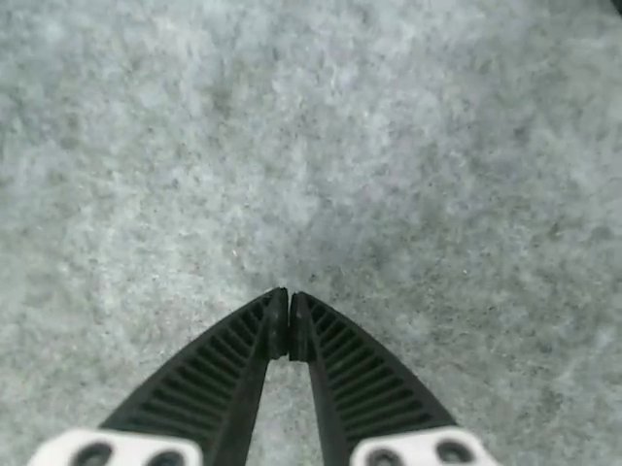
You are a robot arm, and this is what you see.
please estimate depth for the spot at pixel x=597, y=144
approximately 12.9cm
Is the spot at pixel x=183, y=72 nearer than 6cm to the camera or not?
no
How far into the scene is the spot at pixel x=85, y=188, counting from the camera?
approximately 12.4cm
